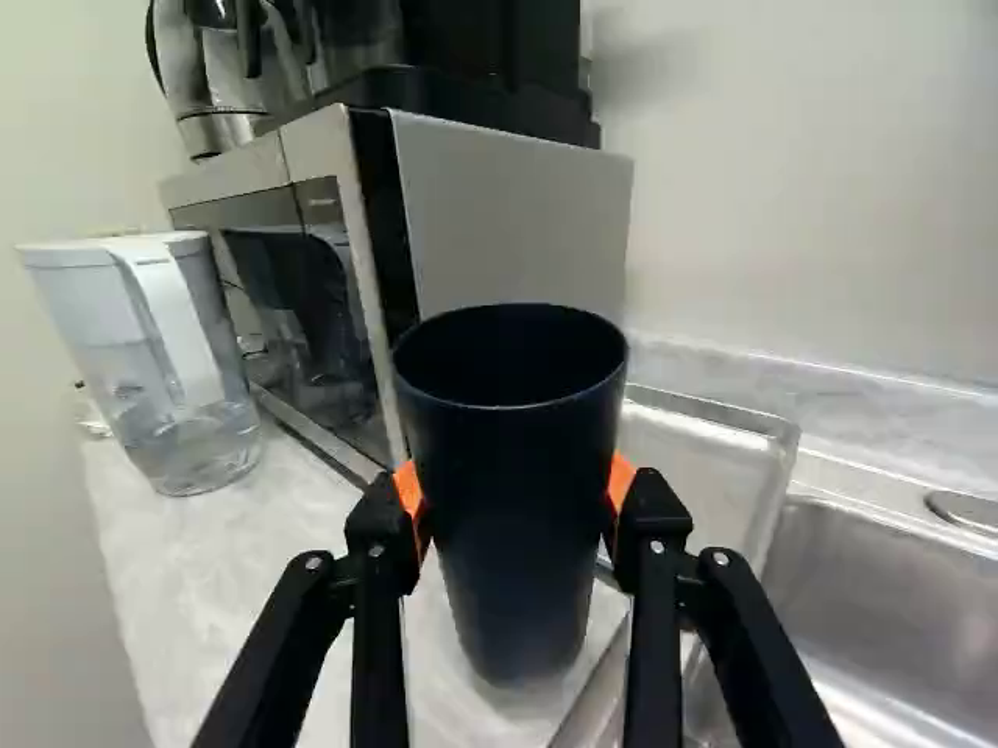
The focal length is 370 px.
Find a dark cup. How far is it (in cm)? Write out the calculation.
Position in the image: (510, 388)
Opposite edges: (510, 304), (510, 683)
Apparent span = 683 - 304 = 379 px
Physical span ≈ 16.8 cm
Distance = focal length * physical span / apparent span = 370 * 16.8 / 379 = 16.4 cm
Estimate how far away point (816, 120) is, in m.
0.385
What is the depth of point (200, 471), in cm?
39.3
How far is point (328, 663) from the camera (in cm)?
24.2
